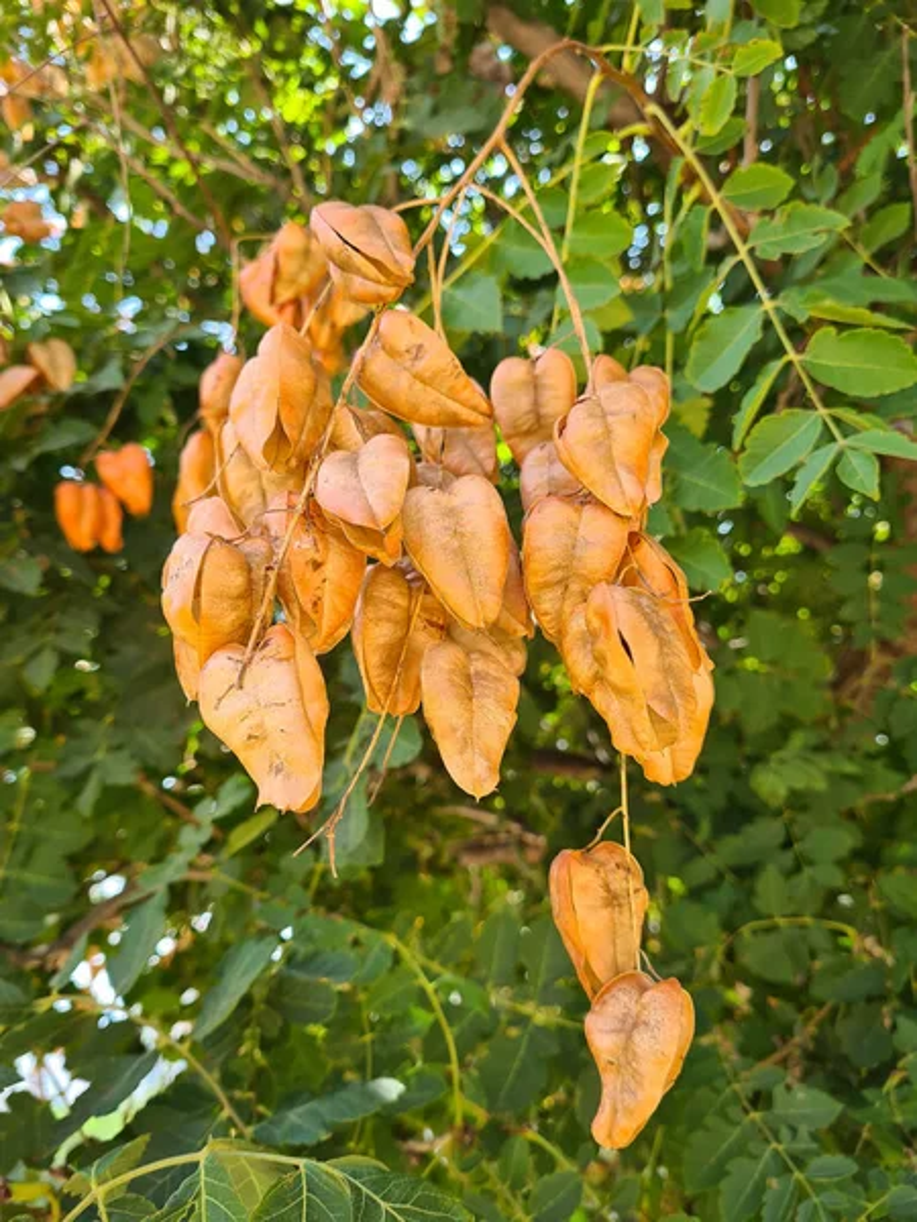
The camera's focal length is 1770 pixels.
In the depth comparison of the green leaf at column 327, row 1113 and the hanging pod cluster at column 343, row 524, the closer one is the hanging pod cluster.
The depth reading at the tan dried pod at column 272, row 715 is 451 mm.
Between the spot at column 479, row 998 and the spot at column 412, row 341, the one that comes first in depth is the spot at column 412, row 341.
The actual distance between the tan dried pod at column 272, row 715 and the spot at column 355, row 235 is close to 141 mm.
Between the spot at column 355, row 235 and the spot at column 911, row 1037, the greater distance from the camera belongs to the spot at column 911, row 1037.
